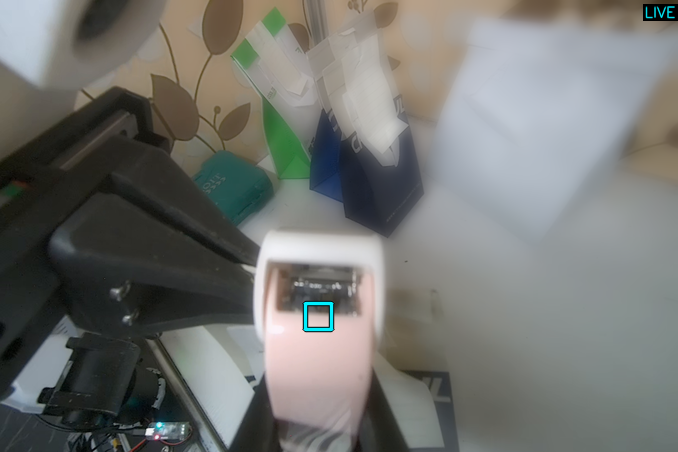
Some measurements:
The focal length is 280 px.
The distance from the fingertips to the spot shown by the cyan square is 0.042 meters.
